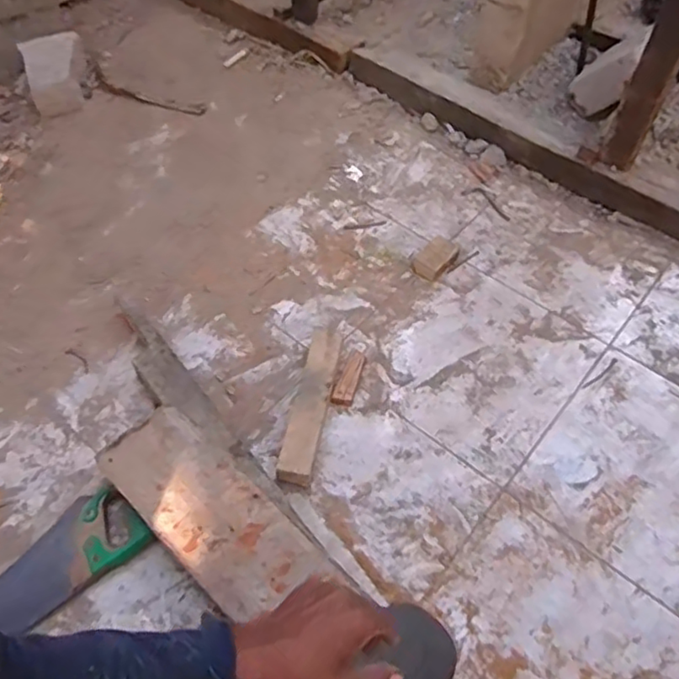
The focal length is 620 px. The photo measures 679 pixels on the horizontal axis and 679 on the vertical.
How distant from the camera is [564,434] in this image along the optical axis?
1.115 metres

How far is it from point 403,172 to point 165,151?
61.2 centimetres

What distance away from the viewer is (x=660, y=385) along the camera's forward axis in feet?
3.876

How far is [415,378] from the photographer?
118.2cm

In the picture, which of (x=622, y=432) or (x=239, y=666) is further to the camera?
(x=622, y=432)

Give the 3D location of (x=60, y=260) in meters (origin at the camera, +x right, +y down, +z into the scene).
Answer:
(-0.601, -0.170, 1.344)

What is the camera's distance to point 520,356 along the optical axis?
121.7cm

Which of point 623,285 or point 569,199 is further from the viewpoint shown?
point 569,199

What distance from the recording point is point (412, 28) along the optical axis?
6.930 ft

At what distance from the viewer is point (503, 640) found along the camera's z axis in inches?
35.63

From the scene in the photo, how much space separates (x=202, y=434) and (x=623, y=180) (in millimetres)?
1119

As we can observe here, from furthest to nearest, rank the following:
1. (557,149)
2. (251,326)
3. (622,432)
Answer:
(557,149) → (251,326) → (622,432)

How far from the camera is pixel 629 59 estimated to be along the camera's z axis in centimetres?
154.9

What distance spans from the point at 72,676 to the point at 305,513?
0.578 metres

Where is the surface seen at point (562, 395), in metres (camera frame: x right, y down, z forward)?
(0.415, 0.105, 1.164)

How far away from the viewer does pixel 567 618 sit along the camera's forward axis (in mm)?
922

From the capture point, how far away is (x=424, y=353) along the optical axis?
1.221 m

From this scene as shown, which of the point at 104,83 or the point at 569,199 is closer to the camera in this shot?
the point at 569,199

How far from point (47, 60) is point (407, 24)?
1.150 metres

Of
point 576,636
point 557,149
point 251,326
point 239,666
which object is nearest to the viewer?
point 239,666

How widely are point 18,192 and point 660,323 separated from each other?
4.822 feet

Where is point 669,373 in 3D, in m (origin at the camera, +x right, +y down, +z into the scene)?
(0.634, 0.065, 1.203)

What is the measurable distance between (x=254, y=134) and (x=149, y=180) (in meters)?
0.314
